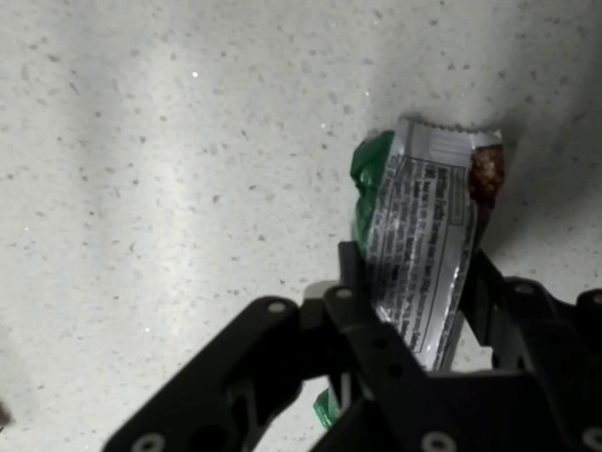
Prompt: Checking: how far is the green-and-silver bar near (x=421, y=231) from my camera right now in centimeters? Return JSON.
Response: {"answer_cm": 13.7}

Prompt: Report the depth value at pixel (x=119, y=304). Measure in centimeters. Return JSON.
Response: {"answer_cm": 19.9}

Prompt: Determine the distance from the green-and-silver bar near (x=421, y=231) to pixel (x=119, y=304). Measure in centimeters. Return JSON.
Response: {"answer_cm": 13.3}

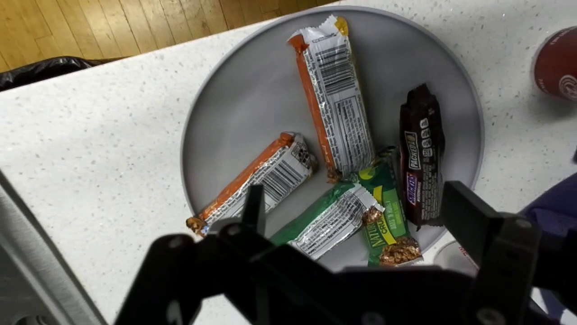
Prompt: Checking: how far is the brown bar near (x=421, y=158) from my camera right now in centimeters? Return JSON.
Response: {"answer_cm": 27.2}

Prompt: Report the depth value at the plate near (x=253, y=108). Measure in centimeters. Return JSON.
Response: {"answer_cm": 27.3}

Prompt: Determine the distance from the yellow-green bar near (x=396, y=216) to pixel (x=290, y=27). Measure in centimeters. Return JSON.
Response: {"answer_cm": 18.2}

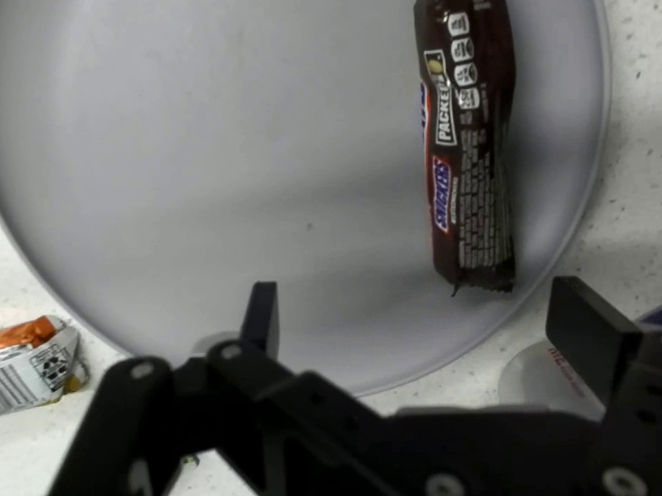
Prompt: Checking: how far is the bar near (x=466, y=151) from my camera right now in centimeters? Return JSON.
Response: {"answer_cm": 19.3}

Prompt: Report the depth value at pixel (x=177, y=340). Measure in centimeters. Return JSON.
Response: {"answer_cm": 25.4}

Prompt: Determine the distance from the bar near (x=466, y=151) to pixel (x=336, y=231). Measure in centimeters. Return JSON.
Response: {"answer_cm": 7.1}

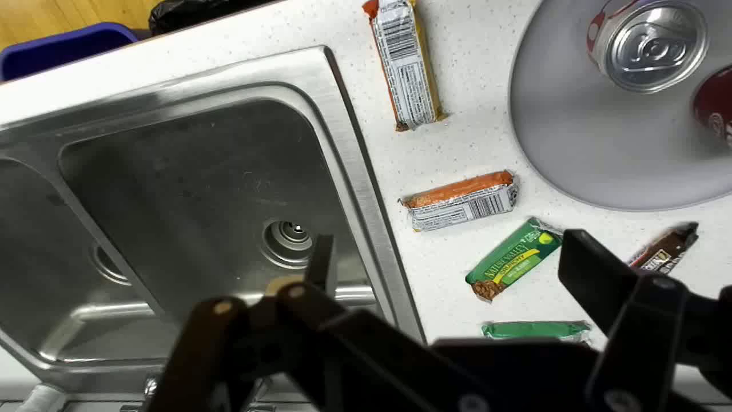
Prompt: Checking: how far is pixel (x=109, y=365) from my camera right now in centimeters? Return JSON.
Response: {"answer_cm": 79.7}

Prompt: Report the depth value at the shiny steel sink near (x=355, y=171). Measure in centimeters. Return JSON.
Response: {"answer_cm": 45.0}

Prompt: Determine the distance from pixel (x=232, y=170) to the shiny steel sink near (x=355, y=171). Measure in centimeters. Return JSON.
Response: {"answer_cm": 15.6}

